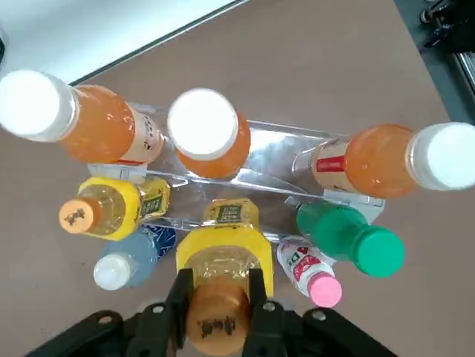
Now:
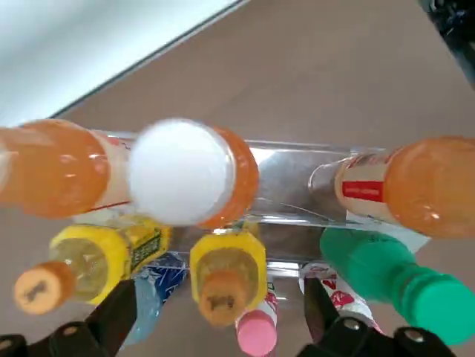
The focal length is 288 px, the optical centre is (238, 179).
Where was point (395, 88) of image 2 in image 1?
[373, 90]
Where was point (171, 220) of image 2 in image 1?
[195, 154]
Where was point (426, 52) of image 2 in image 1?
[402, 60]
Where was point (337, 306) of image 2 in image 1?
[306, 265]
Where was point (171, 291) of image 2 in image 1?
[164, 250]
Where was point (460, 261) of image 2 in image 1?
[415, 243]
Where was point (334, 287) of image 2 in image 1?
[305, 252]
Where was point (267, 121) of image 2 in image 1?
[260, 109]
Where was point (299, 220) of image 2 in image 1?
[282, 189]
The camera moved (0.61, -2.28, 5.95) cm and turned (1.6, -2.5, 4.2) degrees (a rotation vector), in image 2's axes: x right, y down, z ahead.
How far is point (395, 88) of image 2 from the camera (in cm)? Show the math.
In image 1: (373, 90)
Lens distortion: small
Without the rotation = (373, 90) rotated by (-1.6, 2.5, -4.2) degrees = (381, 87)
Parallax in x = 381 - 395 = -14 px
Pixels from centre = 381 - 238 = 143 px
Depth = (focal length * move right - pixels from centre * move ahead) / parallax = (288 * 0.61 - 143 * 5.95) / (-14) = (175.68 - 850.85) / (-14) = -675.17 / (-14) = 48.2 cm
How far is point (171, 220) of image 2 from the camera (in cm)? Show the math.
In image 1: (195, 154)
Lens distortion: small
Without the rotation = (195, 154) rotated by (-1.6, 2.5, -4.2) degrees = (206, 165)
Parallax in y = 165 - 220 = -55 px
Pixels from centre = 165 - 179 = -14 px
Depth = (focal length * move down - pixels from centre * move ahead) / parallax = (288 * (-2.28) - (-14) * 5.95) / (-55) = (-656.64 - (-83.3)) / (-55) = -573.34 / (-55) = 10.4 cm
